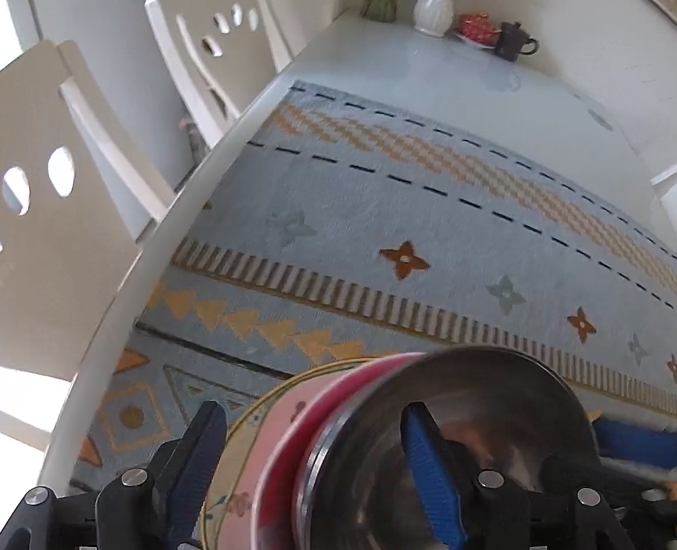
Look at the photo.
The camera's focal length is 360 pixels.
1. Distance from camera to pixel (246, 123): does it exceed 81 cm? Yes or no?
No.
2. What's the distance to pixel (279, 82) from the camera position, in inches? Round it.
17 in.
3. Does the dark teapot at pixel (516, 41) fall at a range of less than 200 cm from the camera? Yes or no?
Yes.
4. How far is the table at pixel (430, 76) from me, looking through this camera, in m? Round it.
0.53 m.
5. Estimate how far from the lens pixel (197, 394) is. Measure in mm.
199 mm.
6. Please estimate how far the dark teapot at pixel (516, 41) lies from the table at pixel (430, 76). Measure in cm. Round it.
40 cm.
